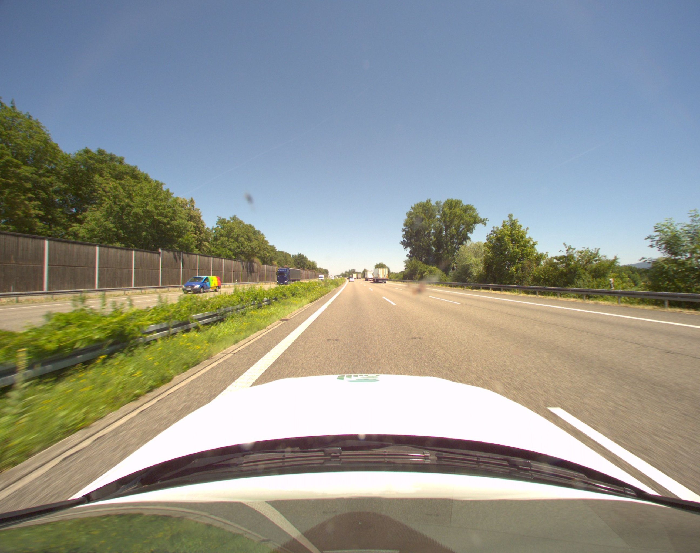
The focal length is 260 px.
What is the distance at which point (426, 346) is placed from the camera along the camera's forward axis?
18.9 feet

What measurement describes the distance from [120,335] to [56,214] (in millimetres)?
49219

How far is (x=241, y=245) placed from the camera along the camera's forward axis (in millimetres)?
56100

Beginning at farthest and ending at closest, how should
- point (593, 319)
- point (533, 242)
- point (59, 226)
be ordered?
point (59, 226) > point (533, 242) > point (593, 319)

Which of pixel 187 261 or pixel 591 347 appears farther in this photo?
pixel 187 261

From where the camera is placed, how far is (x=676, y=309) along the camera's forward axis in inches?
440

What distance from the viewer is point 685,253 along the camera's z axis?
1274 centimetres

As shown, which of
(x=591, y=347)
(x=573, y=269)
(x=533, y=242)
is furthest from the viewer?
(x=533, y=242)

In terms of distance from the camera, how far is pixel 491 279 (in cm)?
3151

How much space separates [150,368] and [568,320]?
37.6 ft

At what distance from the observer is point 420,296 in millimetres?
20598

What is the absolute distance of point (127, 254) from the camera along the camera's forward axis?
28.1 m

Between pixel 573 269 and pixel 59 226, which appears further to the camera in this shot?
pixel 59 226

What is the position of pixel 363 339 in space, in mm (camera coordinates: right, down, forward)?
(215, 1592, 6527)

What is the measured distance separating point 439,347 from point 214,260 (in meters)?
48.1

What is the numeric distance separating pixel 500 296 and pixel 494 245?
11371 mm

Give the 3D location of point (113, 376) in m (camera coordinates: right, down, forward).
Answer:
(-3.21, 1.33, 3.48)

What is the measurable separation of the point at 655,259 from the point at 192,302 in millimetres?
21416

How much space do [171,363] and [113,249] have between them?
101 feet

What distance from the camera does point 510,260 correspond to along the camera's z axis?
27425 mm

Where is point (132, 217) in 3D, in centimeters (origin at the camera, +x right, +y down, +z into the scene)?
(-2705, -691, 3189)

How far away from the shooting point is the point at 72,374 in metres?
3.81

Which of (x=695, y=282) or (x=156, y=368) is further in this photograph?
(x=695, y=282)
